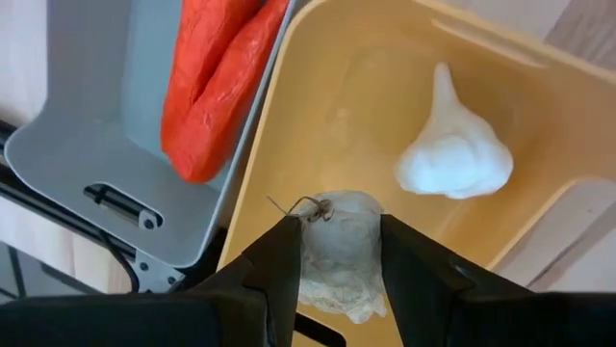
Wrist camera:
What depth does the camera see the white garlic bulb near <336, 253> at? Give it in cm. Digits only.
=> 9.8
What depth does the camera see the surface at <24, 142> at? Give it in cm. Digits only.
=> 19.3
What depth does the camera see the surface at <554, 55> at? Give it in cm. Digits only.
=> 10.2
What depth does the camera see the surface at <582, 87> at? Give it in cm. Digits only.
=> 11.8
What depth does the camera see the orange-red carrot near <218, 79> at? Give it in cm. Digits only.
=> 19.0
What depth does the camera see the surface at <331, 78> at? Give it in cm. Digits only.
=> 19.6
